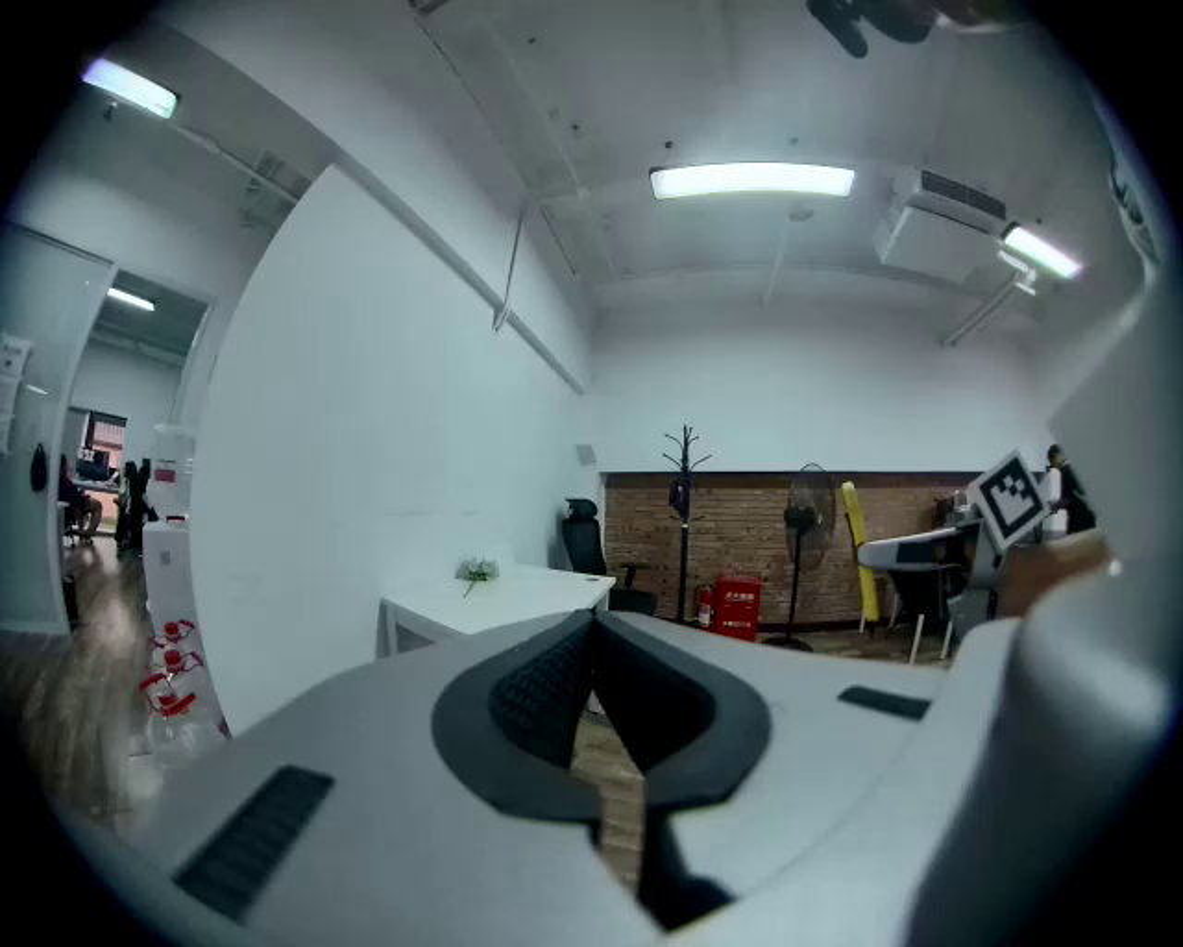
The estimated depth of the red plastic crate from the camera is 82.4 inches.
